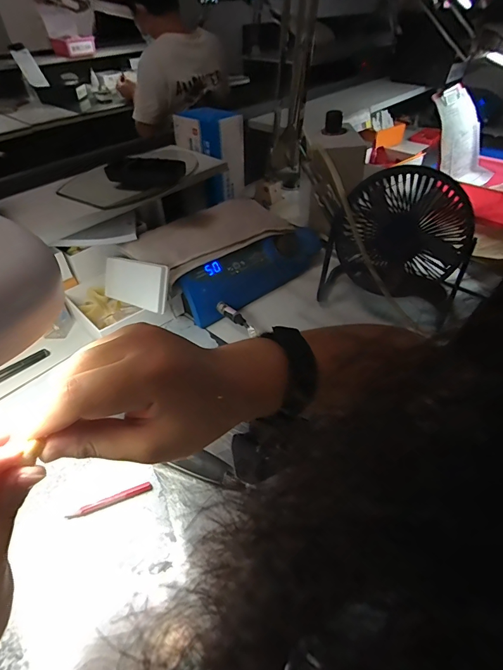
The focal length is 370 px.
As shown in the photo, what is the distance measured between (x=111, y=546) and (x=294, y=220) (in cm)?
64.0

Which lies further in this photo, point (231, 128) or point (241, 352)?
point (231, 128)

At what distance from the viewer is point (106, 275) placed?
1.800ft

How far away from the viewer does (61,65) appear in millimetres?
1841

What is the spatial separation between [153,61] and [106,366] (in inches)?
62.65

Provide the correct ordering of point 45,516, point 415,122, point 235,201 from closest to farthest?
point 45,516
point 235,201
point 415,122

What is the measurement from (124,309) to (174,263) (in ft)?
0.34

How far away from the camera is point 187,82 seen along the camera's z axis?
1.43 metres

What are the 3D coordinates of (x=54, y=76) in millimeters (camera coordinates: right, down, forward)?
(-985, -1295, 1861)

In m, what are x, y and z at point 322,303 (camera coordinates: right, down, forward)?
(0.108, -0.048, 0.566)

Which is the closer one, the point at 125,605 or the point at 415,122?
the point at 125,605

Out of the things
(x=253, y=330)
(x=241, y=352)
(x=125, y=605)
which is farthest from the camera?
(x=253, y=330)

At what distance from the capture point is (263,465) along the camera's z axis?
27.5cm

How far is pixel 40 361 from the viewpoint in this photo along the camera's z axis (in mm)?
494

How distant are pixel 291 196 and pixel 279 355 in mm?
644

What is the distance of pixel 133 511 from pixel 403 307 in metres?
0.43

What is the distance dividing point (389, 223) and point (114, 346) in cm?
47.6

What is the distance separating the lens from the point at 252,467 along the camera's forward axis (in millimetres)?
272

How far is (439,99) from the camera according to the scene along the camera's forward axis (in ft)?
2.30

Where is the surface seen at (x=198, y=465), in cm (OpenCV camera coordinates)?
(-5.1, 12.6, 36.1)

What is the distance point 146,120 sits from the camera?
59.09 inches

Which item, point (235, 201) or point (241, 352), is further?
point (235, 201)

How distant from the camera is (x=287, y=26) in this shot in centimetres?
200.1
